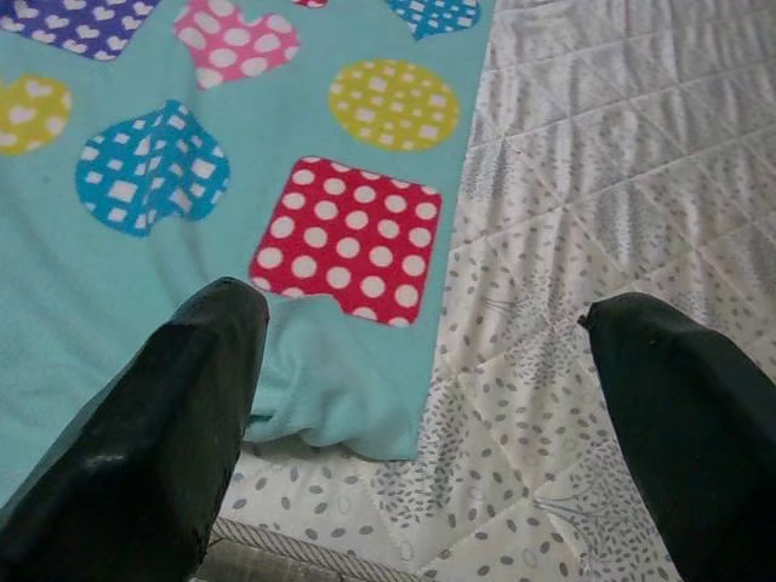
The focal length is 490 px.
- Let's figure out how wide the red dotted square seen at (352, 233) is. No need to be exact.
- Something like 0.14 metres.
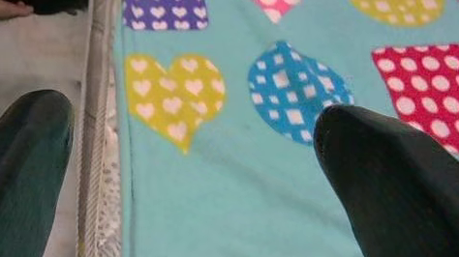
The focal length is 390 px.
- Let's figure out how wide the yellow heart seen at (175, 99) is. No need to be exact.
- Something like 0.12 metres.
